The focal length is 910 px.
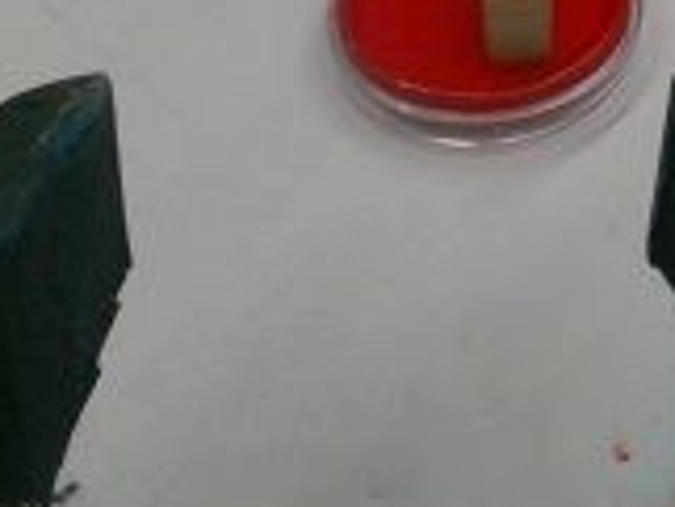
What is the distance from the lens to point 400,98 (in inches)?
8.71

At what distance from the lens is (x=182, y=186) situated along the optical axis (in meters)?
0.233

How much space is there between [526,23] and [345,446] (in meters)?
0.102

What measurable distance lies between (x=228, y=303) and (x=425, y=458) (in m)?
0.058

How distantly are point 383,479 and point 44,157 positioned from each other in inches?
4.58

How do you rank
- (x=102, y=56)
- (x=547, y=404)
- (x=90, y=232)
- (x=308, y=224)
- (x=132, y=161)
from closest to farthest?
1. (x=90, y=232)
2. (x=547, y=404)
3. (x=308, y=224)
4. (x=132, y=161)
5. (x=102, y=56)

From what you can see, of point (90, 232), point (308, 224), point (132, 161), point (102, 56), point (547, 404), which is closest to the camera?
point (90, 232)

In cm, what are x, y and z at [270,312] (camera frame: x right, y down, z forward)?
(-1.5, 1.3, 20.9)

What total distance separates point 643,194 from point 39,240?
0.159 metres

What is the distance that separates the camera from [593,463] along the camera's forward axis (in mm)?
179

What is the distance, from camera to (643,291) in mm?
196

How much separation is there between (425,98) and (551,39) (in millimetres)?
35

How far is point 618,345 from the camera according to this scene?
0.626ft

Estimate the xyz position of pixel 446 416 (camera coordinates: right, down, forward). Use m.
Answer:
(0.022, 0.033, 0.189)

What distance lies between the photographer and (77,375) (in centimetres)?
9.4

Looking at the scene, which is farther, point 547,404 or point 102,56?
point 102,56

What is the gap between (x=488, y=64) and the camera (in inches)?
8.65

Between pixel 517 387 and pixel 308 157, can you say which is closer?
pixel 517 387

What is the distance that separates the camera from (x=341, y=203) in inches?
8.73

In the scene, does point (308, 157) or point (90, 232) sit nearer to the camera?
point (90, 232)

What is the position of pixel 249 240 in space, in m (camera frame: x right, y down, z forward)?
(-0.021, -0.003, 0.220)

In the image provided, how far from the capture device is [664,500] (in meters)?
0.174
